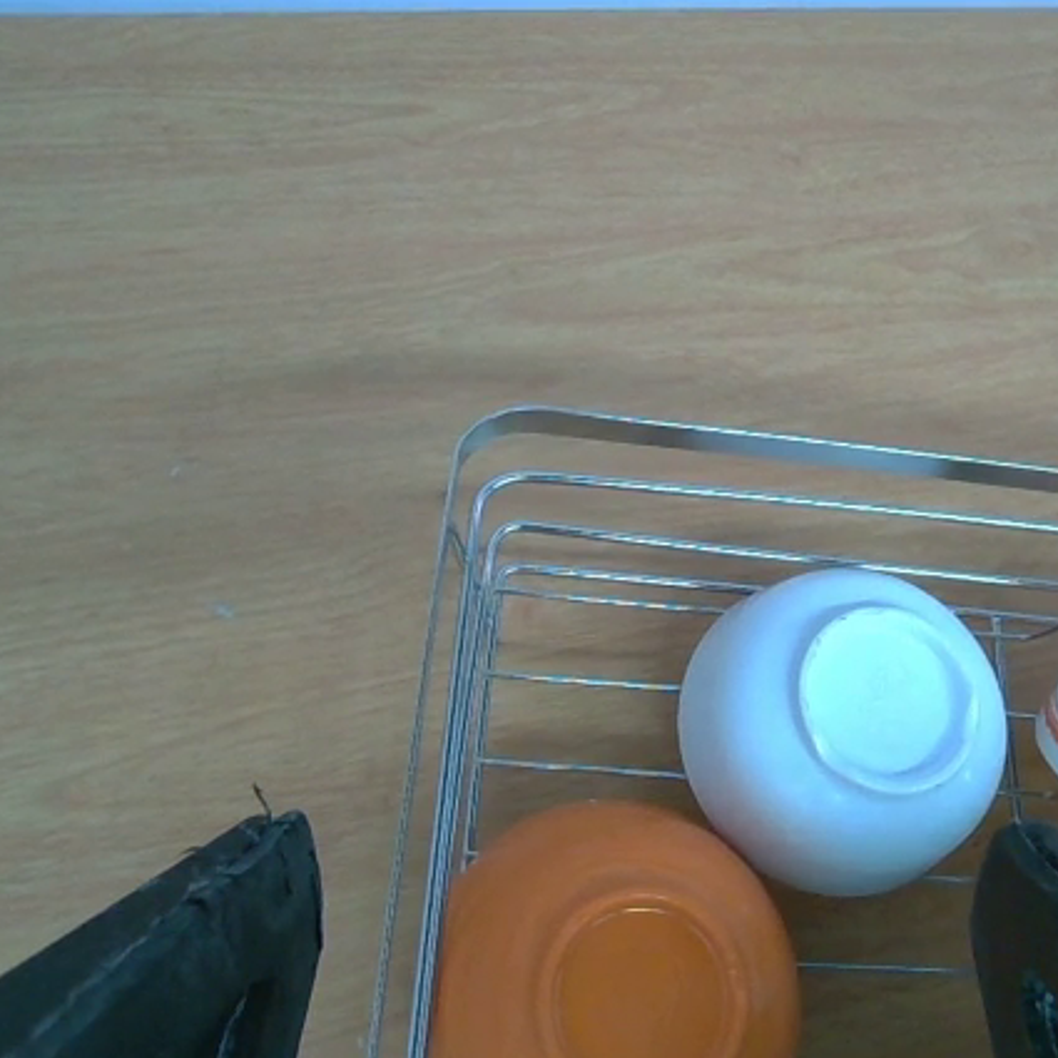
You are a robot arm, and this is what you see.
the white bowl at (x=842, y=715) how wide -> It's about 10.5 cm across.
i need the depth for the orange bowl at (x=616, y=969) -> Maybe 25.4 cm.
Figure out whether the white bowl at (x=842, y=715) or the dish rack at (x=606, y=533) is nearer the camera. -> Should be the white bowl.
